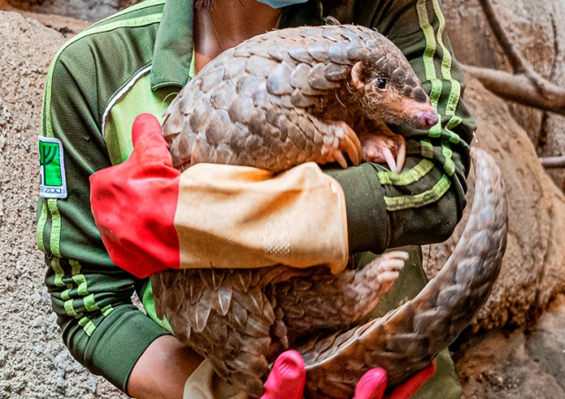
What's the red and yellow glove located at x=214, y=213's width in m?
0.12 metres
From this vantage point, how far off is the red and yellow glove located at x=214, y=213 in m?
1.23 metres
